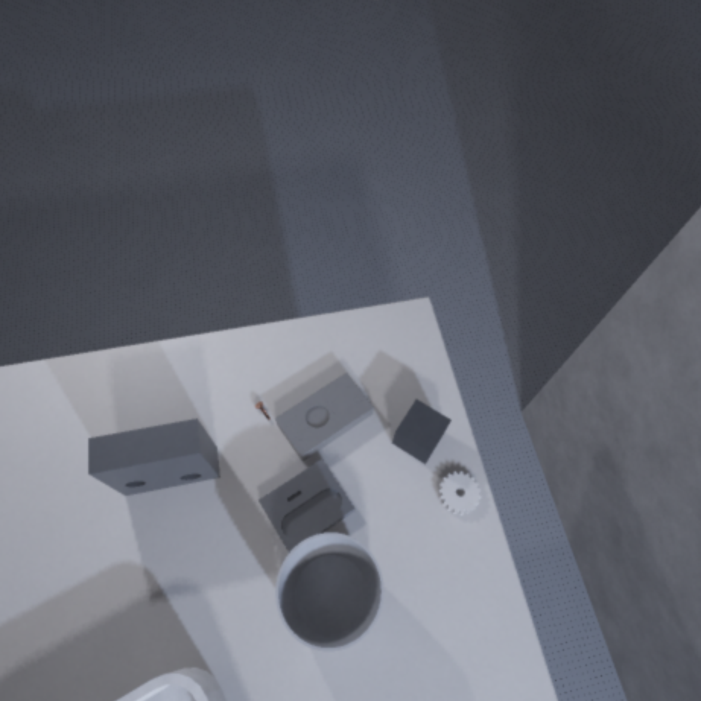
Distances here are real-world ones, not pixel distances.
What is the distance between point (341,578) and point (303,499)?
8.2 cm.

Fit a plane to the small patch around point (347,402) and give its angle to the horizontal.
0 deg.

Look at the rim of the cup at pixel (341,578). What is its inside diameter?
8.5 cm.

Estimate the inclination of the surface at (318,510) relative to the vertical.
89 deg.

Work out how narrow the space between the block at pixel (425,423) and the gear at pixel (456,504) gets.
2.3 cm.

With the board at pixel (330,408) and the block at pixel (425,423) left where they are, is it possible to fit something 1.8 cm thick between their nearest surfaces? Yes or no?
Yes.

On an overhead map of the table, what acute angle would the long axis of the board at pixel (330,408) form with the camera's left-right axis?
36 deg.

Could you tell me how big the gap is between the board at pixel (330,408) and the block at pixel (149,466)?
6.6 cm.

